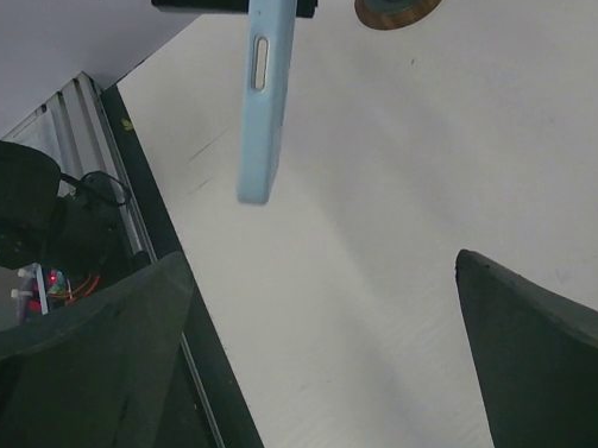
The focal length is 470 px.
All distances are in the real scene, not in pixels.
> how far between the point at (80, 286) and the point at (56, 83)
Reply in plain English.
About 35.6cm apart.
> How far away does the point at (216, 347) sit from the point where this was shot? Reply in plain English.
Estimated at 37.9cm.
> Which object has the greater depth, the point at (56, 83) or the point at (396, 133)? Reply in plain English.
The point at (56, 83) is more distant.
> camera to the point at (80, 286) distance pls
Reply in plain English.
45.6cm from the camera.
